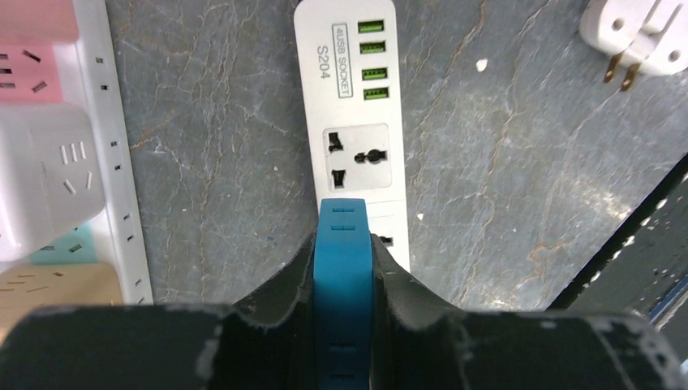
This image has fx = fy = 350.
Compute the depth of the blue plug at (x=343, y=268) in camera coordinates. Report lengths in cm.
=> 9.4 cm, roughly.
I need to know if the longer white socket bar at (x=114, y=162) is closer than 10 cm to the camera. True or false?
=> false
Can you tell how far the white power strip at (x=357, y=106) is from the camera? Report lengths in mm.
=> Close to 177 mm.
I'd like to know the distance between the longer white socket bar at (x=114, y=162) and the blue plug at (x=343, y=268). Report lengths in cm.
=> It's about 15.9 cm.
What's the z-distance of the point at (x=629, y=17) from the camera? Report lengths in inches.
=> Roughly 7.4 in.
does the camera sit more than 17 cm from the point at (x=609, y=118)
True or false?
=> true
